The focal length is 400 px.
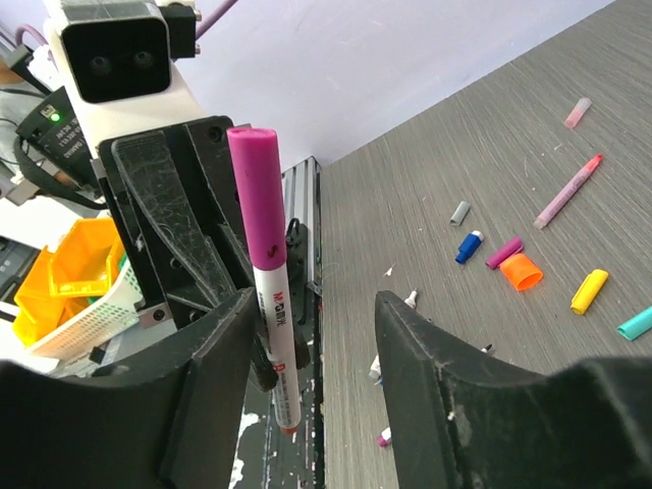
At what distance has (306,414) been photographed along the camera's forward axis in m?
0.435

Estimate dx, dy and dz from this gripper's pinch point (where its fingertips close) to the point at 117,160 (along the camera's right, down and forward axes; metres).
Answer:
(-0.085, -0.056, 0.021)

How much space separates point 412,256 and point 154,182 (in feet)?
1.216

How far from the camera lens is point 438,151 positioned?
0.591m

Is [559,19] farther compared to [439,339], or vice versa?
[559,19]

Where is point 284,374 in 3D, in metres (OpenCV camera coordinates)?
(-0.013, 0.047, 0.149)

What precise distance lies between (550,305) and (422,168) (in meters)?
0.294

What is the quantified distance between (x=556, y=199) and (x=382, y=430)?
0.292m

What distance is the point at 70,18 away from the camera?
15.7 cm

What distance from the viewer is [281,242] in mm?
117

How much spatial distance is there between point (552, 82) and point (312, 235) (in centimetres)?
40.2

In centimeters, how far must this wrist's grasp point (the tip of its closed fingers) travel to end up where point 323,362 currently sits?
33.8

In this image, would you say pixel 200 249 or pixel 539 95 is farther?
pixel 539 95

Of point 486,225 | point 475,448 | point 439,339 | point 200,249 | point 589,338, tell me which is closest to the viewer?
point 475,448

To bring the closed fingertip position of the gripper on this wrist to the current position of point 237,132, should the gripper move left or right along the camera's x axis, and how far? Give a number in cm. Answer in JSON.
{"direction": "left", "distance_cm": 1.8}

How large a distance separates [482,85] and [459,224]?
0.977 ft

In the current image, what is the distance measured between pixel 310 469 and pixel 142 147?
0.345m

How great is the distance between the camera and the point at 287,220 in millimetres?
711

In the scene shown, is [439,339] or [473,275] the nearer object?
[439,339]

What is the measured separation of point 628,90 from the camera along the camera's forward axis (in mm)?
459

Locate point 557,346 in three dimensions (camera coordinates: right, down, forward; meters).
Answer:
(0.198, 0.082, 0.331)

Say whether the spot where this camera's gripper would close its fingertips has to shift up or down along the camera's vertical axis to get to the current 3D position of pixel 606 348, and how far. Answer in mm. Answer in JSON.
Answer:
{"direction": "down", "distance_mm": 60}

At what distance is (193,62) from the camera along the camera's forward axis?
0.684 metres

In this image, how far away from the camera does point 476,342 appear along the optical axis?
14.75 inches

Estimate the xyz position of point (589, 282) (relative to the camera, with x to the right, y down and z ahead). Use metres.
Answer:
(0.229, 0.029, 0.338)

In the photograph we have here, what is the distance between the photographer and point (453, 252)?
0.458 metres

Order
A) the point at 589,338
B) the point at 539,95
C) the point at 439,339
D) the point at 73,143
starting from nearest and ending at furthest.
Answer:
the point at 439,339 → the point at 73,143 → the point at 589,338 → the point at 539,95
